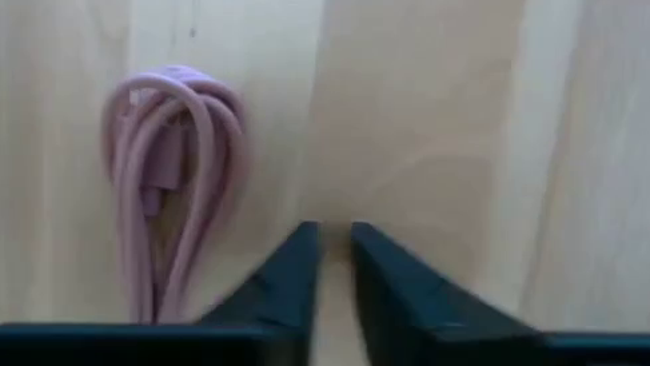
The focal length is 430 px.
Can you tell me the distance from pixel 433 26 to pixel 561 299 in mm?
69

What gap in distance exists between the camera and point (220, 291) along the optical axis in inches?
3.84

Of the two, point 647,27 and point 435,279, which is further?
point 647,27

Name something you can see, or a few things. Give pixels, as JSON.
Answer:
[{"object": "coiled pink USB cable", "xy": [170, 174]}]

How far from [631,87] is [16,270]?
0.144 metres

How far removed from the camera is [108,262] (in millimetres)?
96

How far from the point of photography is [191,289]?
0.096 metres

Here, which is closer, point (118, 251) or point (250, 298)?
point (250, 298)

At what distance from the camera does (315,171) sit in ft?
0.319

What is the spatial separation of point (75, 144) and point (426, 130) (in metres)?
0.078

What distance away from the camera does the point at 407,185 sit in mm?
100

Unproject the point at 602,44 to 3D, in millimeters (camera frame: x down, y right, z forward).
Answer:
(-30, 60, 96)

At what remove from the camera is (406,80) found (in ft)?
0.314

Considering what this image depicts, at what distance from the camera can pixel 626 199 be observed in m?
0.102

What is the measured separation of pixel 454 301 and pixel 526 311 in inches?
1.87

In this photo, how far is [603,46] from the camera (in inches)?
3.79

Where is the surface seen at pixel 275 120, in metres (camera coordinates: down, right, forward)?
(-0.013, -0.011, 0.092)
